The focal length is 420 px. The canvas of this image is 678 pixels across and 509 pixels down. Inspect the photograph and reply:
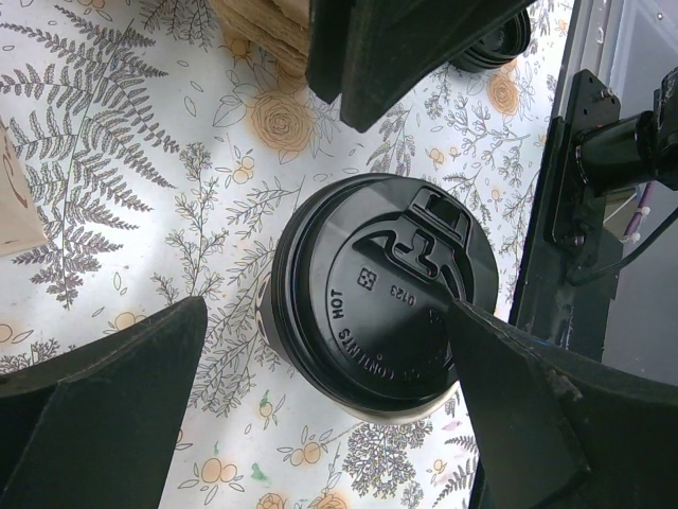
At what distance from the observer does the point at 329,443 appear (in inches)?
10.30

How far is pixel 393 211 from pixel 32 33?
212mm

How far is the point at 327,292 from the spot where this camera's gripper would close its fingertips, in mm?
16

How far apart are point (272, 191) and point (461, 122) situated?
0.181 m

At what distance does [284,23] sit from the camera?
203 millimetres

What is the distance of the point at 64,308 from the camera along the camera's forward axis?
20.6cm

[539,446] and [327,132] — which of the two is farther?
[327,132]

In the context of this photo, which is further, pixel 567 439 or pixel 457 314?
pixel 457 314

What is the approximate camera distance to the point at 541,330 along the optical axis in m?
0.365

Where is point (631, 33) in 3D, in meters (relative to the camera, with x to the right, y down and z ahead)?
(0.358, -0.267, 0.488)

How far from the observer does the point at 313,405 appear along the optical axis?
25.9 centimetres

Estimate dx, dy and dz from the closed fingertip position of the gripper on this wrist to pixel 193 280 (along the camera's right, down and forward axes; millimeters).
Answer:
(-76, -5, 86)

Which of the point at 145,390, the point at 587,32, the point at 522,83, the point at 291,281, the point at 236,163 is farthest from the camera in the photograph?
the point at 587,32

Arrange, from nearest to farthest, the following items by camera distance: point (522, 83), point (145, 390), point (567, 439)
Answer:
1. point (567, 439)
2. point (145, 390)
3. point (522, 83)

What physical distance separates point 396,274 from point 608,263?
37.3 centimetres

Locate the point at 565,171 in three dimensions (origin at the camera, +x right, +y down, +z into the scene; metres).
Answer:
(0.221, -0.082, 0.389)

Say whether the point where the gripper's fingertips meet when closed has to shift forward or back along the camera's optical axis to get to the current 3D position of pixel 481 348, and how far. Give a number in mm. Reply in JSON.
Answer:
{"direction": "back", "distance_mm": 31}

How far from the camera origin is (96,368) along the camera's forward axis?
0.083 meters

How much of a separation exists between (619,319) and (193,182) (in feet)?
1.404

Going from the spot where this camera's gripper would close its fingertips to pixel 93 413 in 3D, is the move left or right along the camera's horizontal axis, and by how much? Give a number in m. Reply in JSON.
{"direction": "left", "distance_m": 0.045}

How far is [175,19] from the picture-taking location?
9.66 inches

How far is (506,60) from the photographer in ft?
1.097

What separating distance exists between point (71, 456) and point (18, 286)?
16.4 cm

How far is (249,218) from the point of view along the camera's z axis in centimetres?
25.4

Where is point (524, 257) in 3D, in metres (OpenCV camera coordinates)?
(0.171, -0.001, 0.365)

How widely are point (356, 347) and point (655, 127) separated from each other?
1.175ft

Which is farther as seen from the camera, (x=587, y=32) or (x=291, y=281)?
(x=587, y=32)
